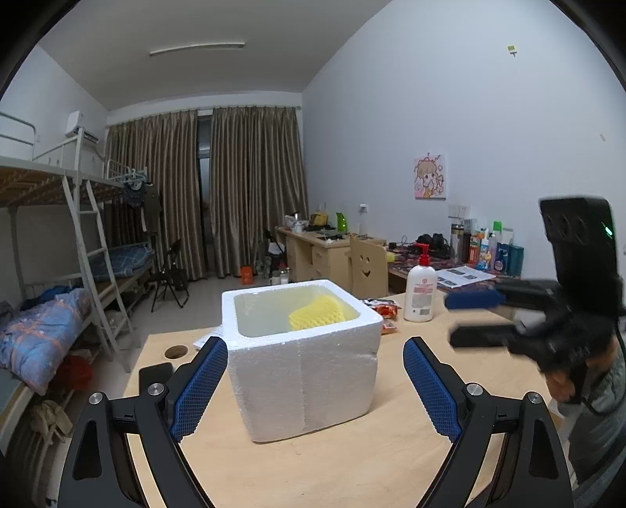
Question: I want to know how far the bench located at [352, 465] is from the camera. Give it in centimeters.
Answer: Estimated at 21.9 cm.

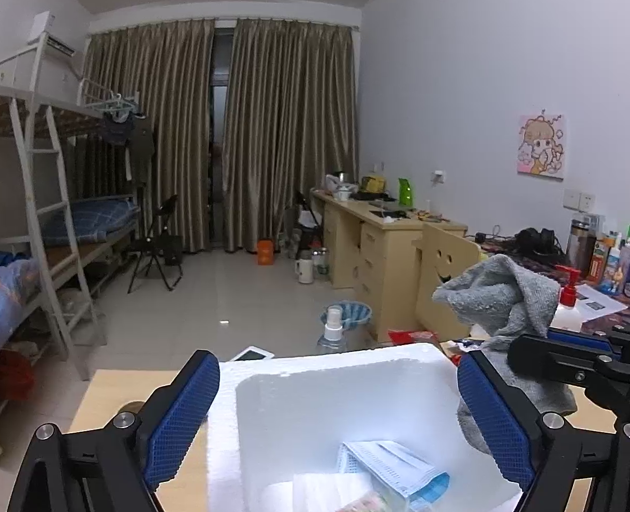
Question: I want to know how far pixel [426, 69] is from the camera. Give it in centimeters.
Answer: Estimated at 203.0 cm.

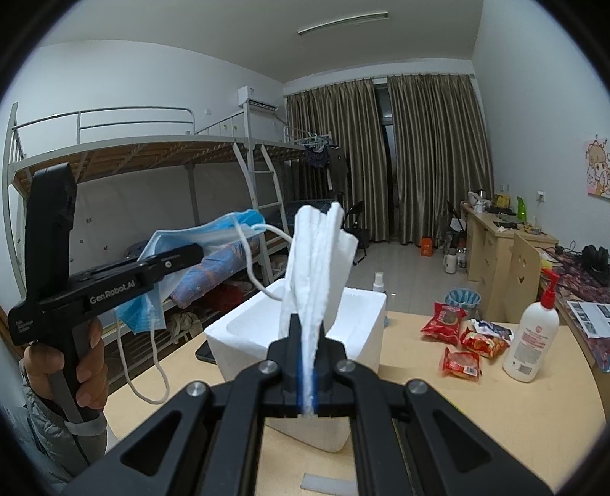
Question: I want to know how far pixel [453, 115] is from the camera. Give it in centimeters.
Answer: Estimated at 239.9 cm.

